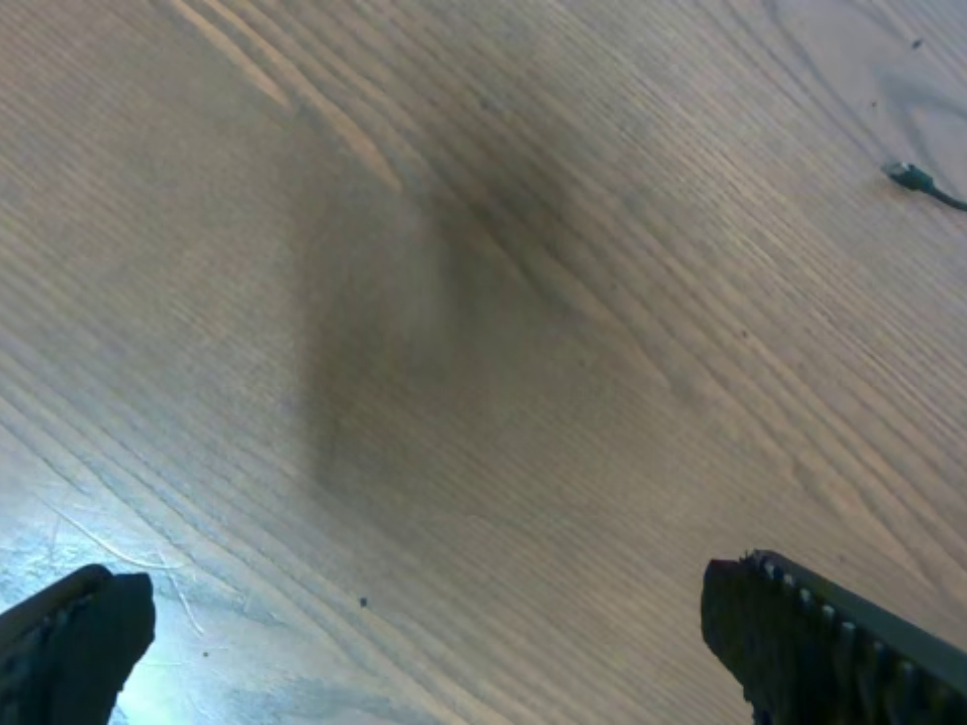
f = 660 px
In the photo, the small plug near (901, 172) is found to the right of the gripper.
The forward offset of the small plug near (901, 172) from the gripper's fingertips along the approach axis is 0.32 m.
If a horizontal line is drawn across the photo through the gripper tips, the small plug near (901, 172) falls above it.
